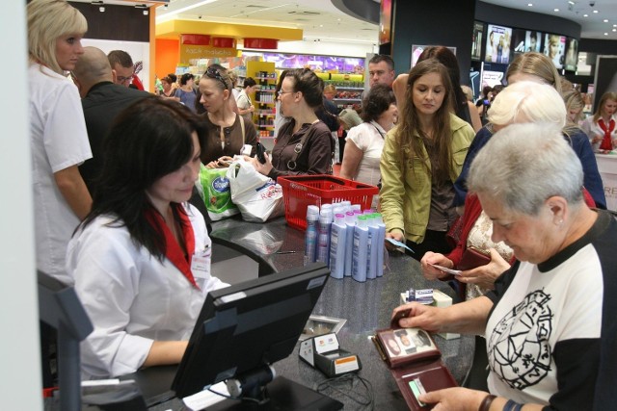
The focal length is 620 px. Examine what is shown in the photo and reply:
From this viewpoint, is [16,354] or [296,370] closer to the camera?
[16,354]

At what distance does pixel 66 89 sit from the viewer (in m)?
2.73

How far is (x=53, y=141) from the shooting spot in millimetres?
2734

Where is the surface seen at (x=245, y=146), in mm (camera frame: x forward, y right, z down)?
(4348, -440, -410)

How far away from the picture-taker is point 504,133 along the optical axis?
61.3 inches

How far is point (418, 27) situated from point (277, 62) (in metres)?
13.1

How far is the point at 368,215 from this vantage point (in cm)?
279

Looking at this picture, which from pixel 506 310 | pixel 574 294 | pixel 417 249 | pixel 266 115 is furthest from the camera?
pixel 266 115

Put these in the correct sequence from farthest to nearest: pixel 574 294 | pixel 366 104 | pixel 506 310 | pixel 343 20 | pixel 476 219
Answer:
pixel 343 20 > pixel 366 104 > pixel 476 219 > pixel 506 310 > pixel 574 294

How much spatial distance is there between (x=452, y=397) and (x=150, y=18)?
11667 mm

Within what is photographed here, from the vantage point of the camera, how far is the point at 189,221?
6.83 feet

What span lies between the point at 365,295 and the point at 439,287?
357mm

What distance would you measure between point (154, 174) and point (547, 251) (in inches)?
42.5

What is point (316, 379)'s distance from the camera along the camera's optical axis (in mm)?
1878

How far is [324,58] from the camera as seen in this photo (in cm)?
2619

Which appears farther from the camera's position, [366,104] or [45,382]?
[366,104]

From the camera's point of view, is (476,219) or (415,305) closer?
(415,305)

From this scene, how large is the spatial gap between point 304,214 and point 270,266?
2.18ft

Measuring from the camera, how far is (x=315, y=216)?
289 centimetres

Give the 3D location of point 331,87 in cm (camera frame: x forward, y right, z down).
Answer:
(1377, 50, -262)

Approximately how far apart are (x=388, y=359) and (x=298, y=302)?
38cm

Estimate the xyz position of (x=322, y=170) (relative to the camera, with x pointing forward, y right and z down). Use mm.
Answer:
(4047, 91, -225)

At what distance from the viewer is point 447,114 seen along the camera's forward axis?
336cm
